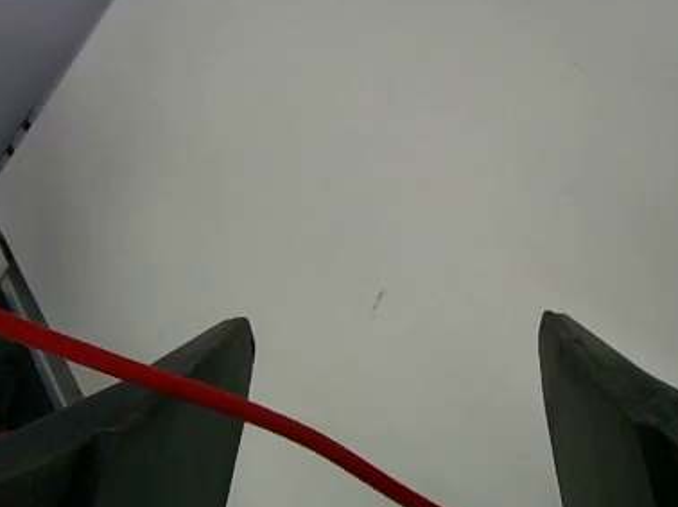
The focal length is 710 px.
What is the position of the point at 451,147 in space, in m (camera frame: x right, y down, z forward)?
(0.057, -0.054, 0.356)

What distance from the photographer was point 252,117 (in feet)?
1.532

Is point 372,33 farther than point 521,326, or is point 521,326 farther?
point 372,33

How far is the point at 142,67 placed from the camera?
1.887ft

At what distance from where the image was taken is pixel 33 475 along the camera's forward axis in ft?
0.242

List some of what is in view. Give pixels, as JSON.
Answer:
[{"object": "cable", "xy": [363, 477]}]

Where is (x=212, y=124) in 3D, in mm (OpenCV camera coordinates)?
(-85, -88, 492)

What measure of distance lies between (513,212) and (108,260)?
315 millimetres

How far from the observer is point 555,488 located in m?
0.272

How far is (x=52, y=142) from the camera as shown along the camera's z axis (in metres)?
0.631

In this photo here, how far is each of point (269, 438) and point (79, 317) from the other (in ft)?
0.700

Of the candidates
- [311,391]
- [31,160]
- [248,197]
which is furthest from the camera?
[31,160]

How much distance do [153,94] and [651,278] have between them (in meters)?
0.408

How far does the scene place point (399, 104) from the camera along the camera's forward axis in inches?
15.23

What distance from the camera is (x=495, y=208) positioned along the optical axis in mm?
328

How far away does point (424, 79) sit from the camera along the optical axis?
0.380 m

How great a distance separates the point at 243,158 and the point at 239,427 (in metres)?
0.333

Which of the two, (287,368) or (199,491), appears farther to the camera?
(287,368)
